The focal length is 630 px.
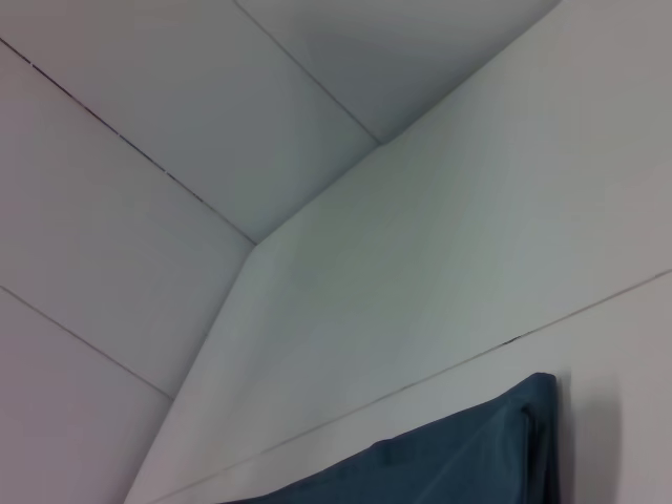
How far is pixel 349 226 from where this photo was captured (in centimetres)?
91.1

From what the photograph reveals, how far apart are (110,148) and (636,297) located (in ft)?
3.053

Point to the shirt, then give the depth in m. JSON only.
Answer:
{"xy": [463, 456], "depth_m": 0.434}

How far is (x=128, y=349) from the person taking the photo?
102.1 centimetres

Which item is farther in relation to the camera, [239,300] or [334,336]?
[239,300]

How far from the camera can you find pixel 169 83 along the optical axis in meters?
1.017

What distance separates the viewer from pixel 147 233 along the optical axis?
1.104 meters

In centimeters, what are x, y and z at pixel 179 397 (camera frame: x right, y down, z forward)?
(-26.5, 23.1, 103.8)

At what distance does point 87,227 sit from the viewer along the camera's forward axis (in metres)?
1.034

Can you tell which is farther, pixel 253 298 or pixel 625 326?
pixel 253 298

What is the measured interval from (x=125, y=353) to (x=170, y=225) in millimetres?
245

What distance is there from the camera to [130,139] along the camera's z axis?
1107 millimetres

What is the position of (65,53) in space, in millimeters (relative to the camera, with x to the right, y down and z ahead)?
(-435, -318, 1010)

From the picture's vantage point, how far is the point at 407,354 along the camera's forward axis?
0.573 meters

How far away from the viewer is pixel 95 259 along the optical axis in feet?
3.371

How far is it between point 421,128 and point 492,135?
215 millimetres

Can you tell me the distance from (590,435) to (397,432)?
0.180m

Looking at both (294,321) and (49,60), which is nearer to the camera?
(294,321)
